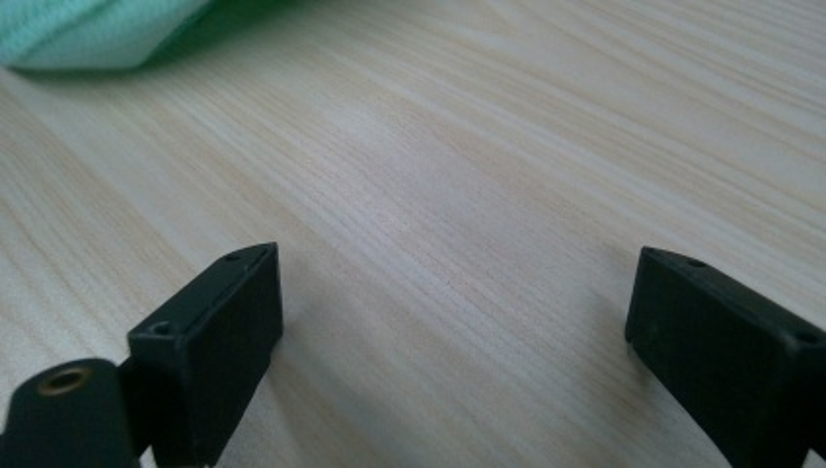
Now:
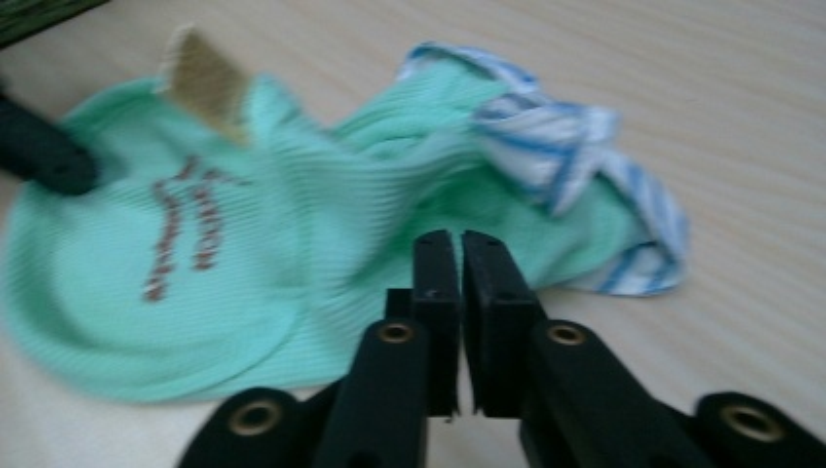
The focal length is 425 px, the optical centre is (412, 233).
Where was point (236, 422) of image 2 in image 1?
on the gripper
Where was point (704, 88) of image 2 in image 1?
out of view
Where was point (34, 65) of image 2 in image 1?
out of view
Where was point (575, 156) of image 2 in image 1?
out of view
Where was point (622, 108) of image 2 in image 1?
out of view
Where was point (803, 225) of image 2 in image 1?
out of view
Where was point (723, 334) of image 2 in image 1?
[712, 39]
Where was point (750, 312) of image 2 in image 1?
[736, 24]
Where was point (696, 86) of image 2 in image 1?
out of view
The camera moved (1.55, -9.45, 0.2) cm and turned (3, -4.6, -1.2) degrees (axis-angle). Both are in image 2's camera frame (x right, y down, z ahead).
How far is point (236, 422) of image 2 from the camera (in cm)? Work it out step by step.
Match in image 1: it moves with the camera, so can't triangulate
Depth ≈ 5.5 cm
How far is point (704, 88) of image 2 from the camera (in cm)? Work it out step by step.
Match in image 1: out of view, so can't triangulate
Depth ≈ 20.5 cm
